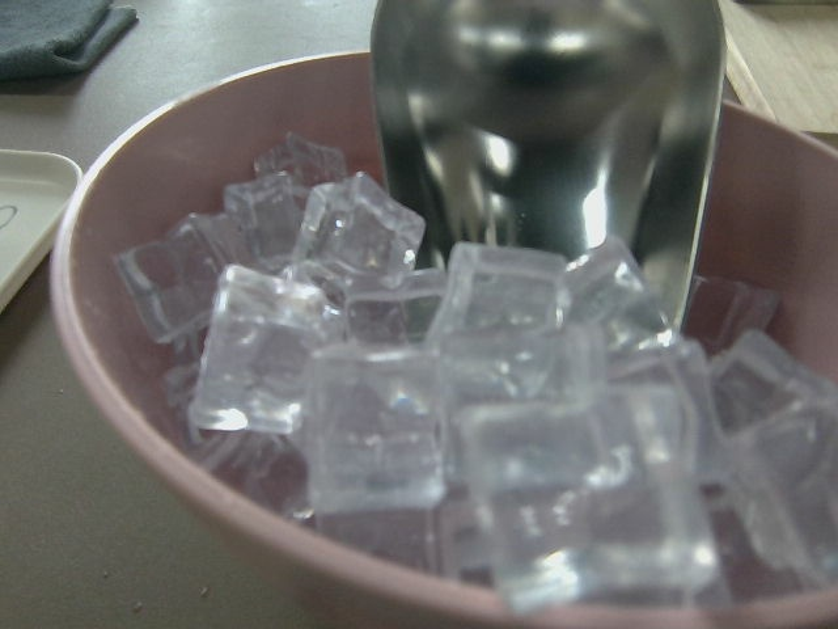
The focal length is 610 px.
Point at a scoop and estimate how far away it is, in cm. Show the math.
Position in the image: (547, 125)
Opposite edges: (384, 163), (711, 163)
Span in the image = 711 - 384 = 327 px
Physical span: about 9.1 cm
Depth = focal length * physical span / span in the image = 610 * 9.1 / 327 = 17.0 cm
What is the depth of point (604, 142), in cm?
16.7
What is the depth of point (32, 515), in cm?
19.5
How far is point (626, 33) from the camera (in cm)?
15.8
